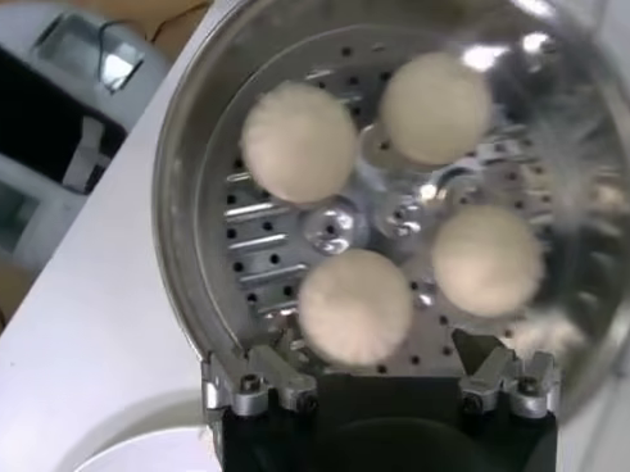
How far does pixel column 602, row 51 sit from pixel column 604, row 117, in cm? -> 4.0 cm
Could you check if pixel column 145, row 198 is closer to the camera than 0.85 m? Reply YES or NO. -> YES
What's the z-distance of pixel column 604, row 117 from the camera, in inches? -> 9.9 in
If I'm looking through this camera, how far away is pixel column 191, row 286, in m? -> 0.242 m
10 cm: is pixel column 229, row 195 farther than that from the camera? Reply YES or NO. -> YES
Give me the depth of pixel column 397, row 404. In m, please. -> 0.145 m
